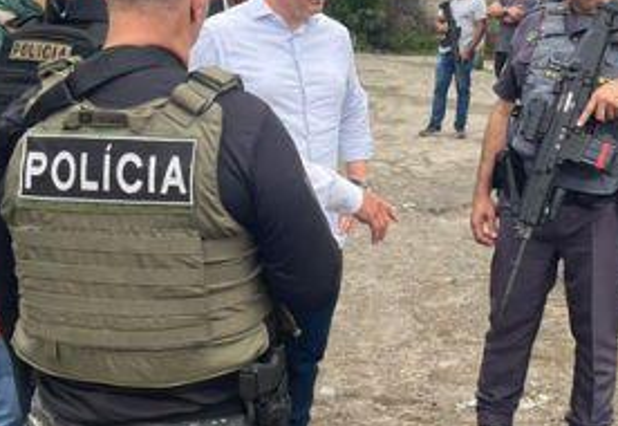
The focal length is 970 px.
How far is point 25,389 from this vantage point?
2.27 m

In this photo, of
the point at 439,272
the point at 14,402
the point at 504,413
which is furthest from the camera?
the point at 439,272

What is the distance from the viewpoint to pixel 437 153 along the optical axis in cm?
947

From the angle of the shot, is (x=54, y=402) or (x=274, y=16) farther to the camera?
(x=274, y=16)

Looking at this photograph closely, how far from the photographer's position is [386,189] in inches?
316

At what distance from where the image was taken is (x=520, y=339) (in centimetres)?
337

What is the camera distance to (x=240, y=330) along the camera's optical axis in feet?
6.11

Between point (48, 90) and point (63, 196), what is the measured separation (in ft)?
0.69

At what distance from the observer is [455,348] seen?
15.5 feet

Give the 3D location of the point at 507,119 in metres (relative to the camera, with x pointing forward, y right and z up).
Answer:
(3.54, 0.74, 0.34)

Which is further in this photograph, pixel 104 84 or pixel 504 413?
pixel 504 413

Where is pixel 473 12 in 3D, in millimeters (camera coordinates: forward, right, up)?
(9932, 1722, 2102)

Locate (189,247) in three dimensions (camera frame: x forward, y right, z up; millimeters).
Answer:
(1747, -204, -57)

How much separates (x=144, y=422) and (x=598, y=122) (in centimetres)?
184

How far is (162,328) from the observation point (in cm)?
179

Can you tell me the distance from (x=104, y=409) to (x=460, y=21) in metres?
8.57

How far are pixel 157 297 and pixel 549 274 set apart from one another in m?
1.90

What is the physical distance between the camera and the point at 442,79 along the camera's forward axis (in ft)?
33.6

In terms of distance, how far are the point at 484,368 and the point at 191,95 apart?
6.73ft

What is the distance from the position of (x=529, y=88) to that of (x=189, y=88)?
6.03ft

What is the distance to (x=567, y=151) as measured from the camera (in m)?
3.06

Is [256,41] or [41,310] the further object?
[256,41]

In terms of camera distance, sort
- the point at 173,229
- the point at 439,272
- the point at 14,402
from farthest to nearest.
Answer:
the point at 439,272 → the point at 14,402 → the point at 173,229
